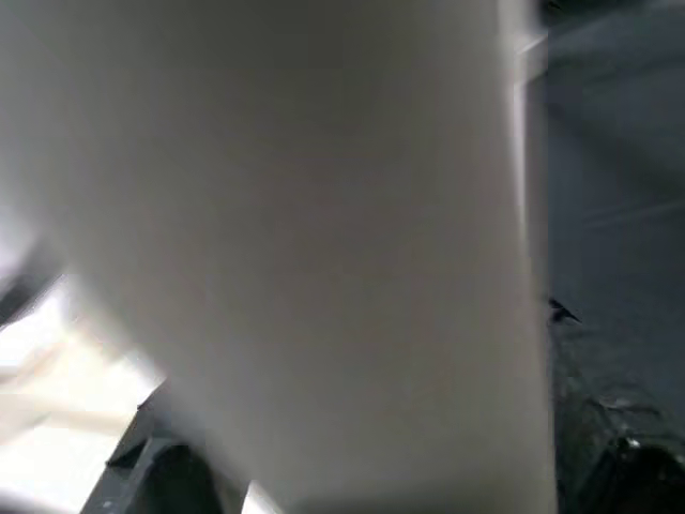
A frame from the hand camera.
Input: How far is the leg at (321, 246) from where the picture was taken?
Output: About 4.3 cm
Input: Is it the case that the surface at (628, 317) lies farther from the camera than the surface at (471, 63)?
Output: Yes
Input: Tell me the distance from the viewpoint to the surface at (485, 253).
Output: About 4.4 cm
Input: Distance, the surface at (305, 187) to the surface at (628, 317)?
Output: About 22.9 cm
